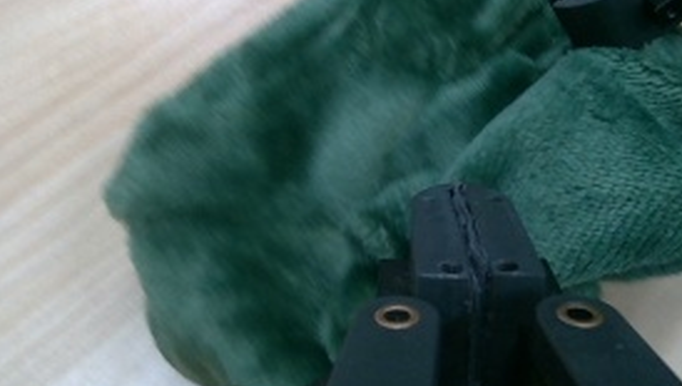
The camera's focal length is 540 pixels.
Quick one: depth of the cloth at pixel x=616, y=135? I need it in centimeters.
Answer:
About 11.9 cm.
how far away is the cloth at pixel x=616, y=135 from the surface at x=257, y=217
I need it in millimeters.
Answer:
87 mm or so.
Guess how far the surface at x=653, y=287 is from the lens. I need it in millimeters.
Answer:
I'd say 177 mm.
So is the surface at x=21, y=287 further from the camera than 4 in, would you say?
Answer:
Yes.
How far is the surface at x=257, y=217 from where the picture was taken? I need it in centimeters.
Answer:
It's 13.4 cm away.
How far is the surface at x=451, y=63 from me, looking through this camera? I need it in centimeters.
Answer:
Depth: 15.0 cm.
